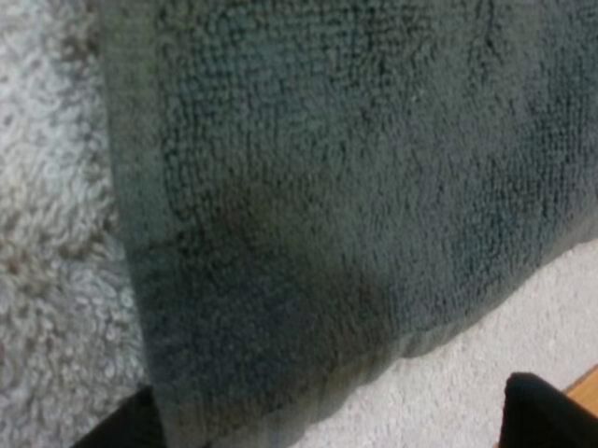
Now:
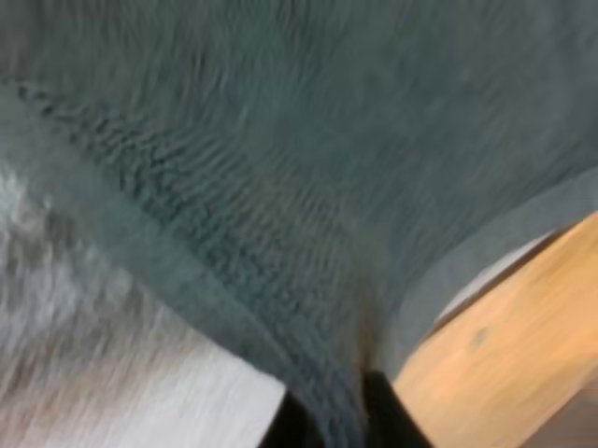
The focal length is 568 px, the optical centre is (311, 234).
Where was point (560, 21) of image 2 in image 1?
out of view
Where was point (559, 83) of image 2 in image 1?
out of view
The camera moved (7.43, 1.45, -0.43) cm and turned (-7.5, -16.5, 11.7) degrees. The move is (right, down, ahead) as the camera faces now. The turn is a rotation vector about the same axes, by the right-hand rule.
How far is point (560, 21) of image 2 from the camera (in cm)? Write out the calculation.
In image 1: out of view, so can't triangulate
Depth ≈ 13.6 cm
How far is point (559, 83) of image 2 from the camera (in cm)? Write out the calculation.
In image 1: out of view, so can't triangulate
Depth ≈ 14.1 cm
